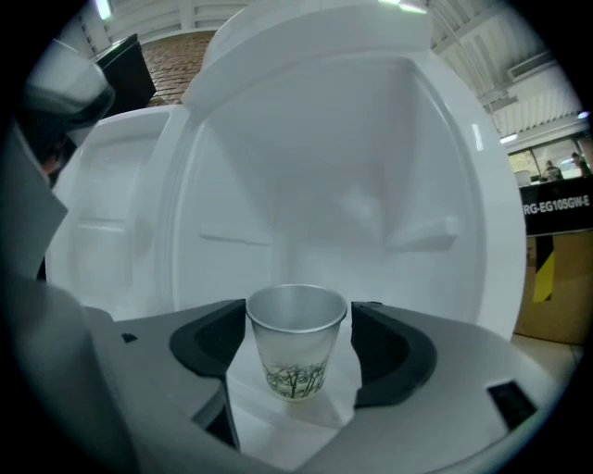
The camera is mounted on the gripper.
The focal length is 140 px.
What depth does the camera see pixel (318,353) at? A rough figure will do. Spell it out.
Six centimetres.
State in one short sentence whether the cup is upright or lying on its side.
The cup is upright.
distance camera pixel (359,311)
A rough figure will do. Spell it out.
Seven centimetres.
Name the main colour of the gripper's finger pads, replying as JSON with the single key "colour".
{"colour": "black"}
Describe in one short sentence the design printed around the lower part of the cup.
It has a printed design of trees with dark trunks and branches and some green.
